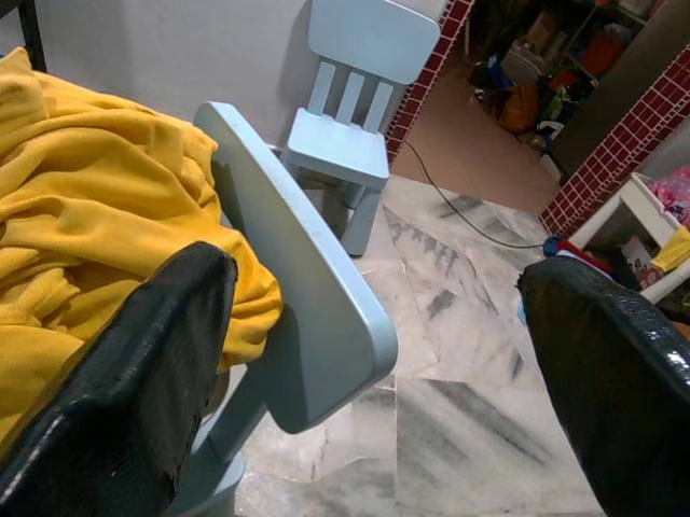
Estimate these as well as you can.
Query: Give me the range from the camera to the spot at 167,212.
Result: 0.348 m
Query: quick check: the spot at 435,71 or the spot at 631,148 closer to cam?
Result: the spot at 435,71
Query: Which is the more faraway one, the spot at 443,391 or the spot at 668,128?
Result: the spot at 668,128
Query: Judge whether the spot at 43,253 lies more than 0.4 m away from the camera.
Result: no
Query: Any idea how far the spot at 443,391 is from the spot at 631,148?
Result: 1.140 m
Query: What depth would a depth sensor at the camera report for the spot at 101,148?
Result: 0.299 m
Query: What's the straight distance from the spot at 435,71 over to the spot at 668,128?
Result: 0.855 m
